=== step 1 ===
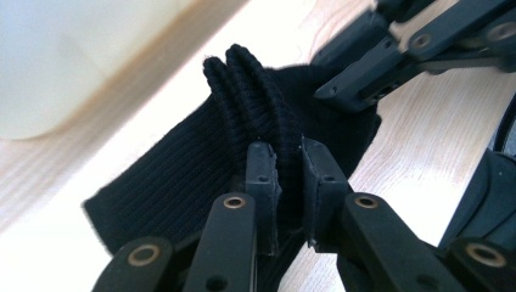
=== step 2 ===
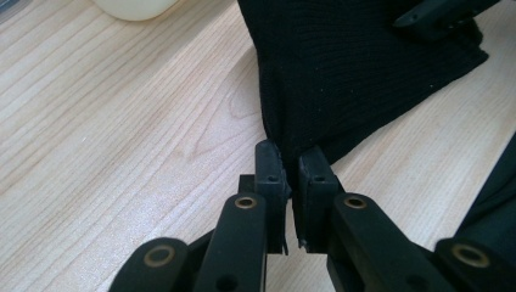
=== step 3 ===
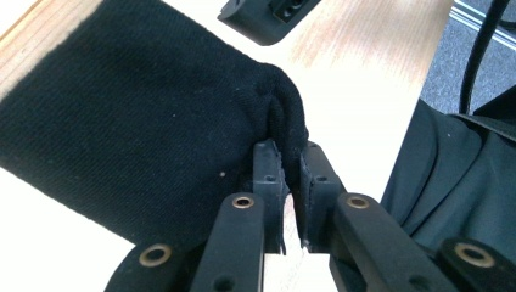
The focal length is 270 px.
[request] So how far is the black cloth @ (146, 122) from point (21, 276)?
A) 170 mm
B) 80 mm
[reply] B
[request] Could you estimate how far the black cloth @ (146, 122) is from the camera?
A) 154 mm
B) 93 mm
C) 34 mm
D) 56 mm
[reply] B
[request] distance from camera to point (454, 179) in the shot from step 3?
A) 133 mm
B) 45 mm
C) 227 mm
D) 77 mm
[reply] C
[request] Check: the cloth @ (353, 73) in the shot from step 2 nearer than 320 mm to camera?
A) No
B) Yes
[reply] B
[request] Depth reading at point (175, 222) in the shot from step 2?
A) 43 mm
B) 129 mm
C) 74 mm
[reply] B
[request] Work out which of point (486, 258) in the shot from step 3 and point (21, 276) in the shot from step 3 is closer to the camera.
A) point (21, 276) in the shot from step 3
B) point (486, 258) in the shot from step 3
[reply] B
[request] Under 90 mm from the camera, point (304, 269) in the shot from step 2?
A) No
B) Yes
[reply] A
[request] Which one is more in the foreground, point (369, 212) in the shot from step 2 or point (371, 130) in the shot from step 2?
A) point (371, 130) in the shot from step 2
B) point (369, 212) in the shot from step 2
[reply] B
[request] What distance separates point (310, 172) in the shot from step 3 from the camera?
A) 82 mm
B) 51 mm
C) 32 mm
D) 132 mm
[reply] A
